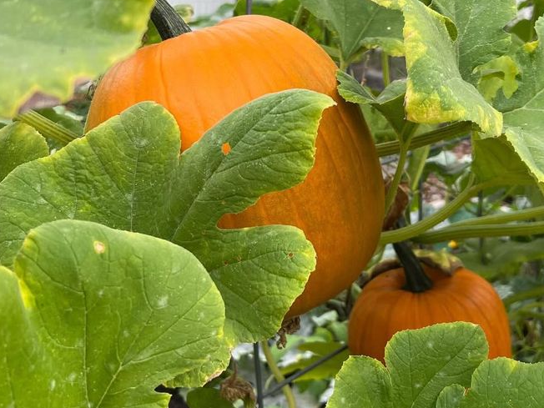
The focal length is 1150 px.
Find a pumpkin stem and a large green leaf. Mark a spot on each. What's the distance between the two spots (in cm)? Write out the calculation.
Pumpkin stem: at (412, 269), depth ~ 118.7 cm
Large green leaf: at (186, 195), depth ~ 82.2 cm
Offset across the image ~ 20.3 cm
Depth offset = 118.7 - 82.2 = 36.5 cm
Straight-line distance = sqrt(offset across the image**2 + depth offset**2) = sqrt(20.3**2 + 36.5**2) = 41.8 cm
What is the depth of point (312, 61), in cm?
98.5
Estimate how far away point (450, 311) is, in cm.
115.4
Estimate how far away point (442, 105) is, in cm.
84.4
